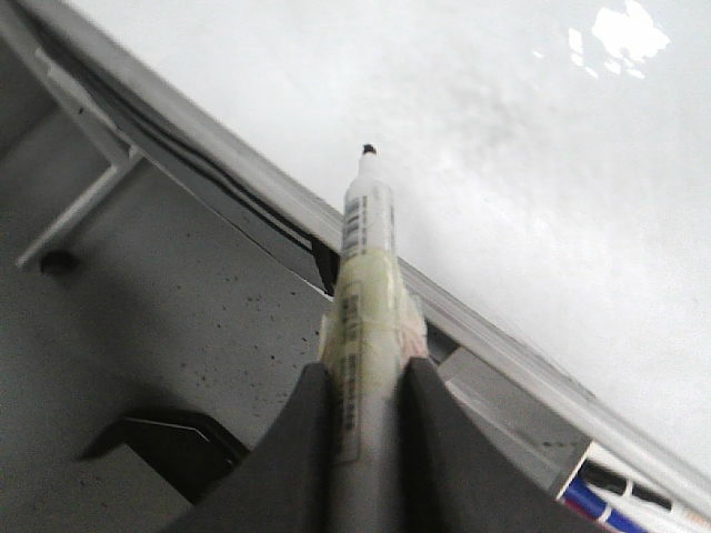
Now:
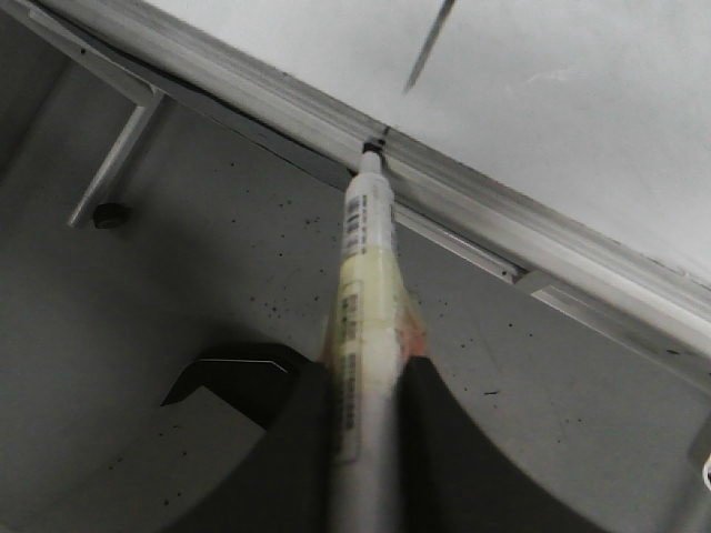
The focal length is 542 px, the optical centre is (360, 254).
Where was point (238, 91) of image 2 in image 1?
[283, 201]
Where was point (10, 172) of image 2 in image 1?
out of view
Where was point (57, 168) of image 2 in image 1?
[13, 209]
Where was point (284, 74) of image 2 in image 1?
[318, 198]
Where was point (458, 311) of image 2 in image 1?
hidden
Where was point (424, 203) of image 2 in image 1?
hidden
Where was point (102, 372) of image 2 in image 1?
[11, 418]
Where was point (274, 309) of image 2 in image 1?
[203, 377]
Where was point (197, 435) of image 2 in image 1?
[113, 488]
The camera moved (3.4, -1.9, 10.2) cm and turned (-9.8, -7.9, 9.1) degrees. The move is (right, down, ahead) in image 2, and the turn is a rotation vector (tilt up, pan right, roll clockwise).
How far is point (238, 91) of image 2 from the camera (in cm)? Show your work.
Same point in image 1: (283, 201)
Lens distortion: small
With the camera's turn undone = (283, 201) rotated by (9.8, 7.9, -9.1) degrees = (342, 114)
Disparity in x = 342 - 238 = 104 px
Pixels from centre = 342 - 360 = -18 px
Depth = (focal length * move right - pixels from centre * move ahead) / disparity = (542 * 3.4 - (-18) * 10.2) / 104 = (1842.8 - (-183.6)) / 104 = 2026.4 / 104 = 19.5 cm
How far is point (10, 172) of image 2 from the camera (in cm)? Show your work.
Same point in image 1: out of view, so can't triangulate
Depth: about 120.8 cm
